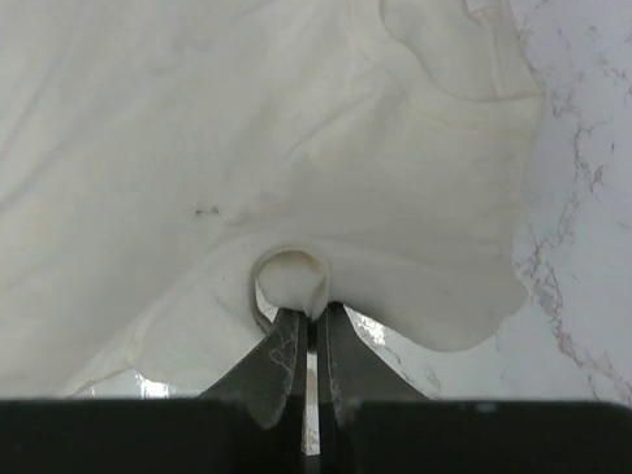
> Less than 45 centimetres between the lens and the point at (8, 148)? (yes/no)
Yes.
> need distance the point at (410, 57) to the point at (437, 172)
(Unit: centimeters)
Around 8.1 centimetres.
> Does the point at (375, 164) sit beyond the 10 centimetres mark from the camera? (yes/no)
Yes.
> How far does the point at (285, 42) lie from the point of view of this shot (centimeters)?
Around 34.7 centimetres.
> What distance separates the point at (410, 57) from the camera (centimeters)?
Around 34.8 centimetres.
